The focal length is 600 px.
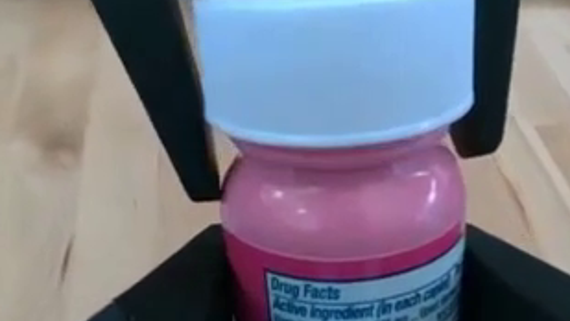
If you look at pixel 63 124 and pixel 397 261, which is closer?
pixel 397 261

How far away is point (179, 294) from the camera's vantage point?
0.07 metres

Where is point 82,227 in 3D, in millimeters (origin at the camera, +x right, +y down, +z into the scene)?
(-119, 39, 351)

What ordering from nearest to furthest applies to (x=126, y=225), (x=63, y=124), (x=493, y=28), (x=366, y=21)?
(x=366, y=21), (x=493, y=28), (x=126, y=225), (x=63, y=124)

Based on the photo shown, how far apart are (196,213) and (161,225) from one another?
2.3cm

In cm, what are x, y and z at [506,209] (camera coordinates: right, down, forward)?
(14.8, 3.3, 39.8)

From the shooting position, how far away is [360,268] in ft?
0.26

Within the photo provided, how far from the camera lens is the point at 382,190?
79 mm

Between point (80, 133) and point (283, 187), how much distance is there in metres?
0.35

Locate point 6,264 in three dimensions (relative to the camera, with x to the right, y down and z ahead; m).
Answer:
(-0.154, 0.057, 0.330)

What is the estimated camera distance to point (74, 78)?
436 mm

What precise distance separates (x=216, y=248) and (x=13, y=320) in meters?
0.26

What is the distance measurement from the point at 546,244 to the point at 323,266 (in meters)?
0.35

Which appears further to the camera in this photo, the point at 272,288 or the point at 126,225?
the point at 126,225

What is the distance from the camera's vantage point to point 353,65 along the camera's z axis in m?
0.07

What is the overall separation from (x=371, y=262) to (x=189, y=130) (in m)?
0.04

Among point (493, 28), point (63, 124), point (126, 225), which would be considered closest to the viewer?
point (493, 28)

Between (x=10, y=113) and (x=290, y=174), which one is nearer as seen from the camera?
(x=290, y=174)

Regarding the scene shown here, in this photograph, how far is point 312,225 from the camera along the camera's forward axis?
0.08m

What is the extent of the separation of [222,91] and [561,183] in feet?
1.30

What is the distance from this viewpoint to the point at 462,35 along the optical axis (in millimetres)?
76

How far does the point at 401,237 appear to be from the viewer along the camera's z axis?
0.258 feet

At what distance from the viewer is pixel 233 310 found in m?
0.09
